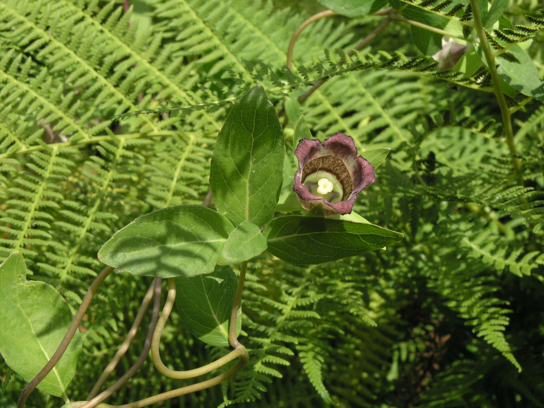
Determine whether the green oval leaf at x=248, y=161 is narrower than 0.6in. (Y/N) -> N
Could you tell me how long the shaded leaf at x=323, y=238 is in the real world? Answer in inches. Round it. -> 2in
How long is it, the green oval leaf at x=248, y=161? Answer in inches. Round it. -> 2in
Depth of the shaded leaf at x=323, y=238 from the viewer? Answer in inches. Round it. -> 8in
